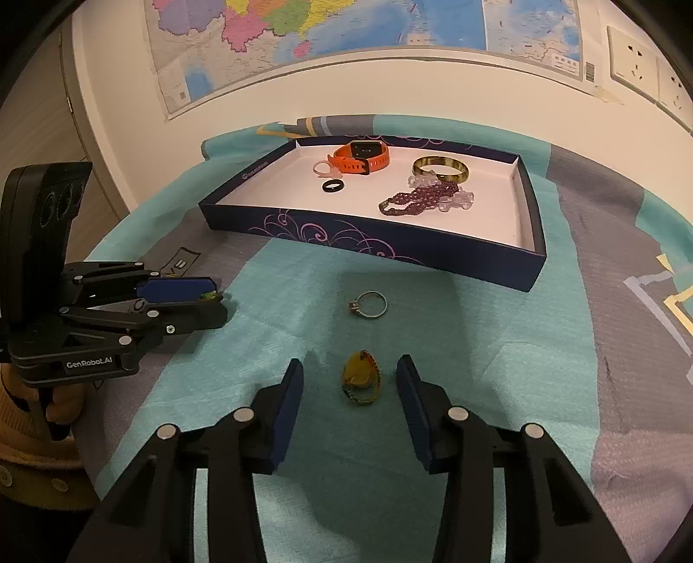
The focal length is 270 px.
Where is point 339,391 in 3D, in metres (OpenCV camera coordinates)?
(-0.004, 0.044, 0.123)

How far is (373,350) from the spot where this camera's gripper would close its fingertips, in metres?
0.017

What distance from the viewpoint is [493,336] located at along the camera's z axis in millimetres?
129

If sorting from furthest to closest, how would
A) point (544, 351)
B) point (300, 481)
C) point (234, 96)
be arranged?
point (234, 96)
point (544, 351)
point (300, 481)

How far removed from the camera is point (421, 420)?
0.250 feet

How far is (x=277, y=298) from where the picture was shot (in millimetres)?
170

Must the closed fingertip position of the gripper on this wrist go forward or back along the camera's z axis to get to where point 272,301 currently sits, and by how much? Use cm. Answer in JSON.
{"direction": "forward", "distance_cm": 3.9}

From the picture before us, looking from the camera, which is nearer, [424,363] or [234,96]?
[424,363]

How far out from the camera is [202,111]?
44.4 cm

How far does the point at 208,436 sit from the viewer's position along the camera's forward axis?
0.068 m

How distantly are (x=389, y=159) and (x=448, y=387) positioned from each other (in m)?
0.257

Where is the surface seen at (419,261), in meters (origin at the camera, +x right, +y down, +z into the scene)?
(0.046, -0.025, 0.167)

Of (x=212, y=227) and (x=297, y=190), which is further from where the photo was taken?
(x=297, y=190)

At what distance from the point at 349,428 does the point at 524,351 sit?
100mm

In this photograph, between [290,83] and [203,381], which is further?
[290,83]

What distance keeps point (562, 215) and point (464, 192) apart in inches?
4.34

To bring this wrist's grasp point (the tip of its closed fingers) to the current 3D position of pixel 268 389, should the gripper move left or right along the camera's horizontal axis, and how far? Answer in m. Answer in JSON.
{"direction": "left", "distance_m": 0.032}

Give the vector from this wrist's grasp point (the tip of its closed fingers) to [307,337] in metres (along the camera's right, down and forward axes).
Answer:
(-0.024, -0.015, 0.017)

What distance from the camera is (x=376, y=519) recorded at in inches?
3.18

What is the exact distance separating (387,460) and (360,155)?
320mm

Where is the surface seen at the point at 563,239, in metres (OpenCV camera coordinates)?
(0.186, -0.052, 0.169)

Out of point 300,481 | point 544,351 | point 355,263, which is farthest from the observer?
point 355,263

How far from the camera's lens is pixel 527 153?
0.247 metres

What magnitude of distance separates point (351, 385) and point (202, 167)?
543mm

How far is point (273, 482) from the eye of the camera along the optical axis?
9.6cm

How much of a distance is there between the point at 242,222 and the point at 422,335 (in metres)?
0.179

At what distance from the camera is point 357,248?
0.603ft
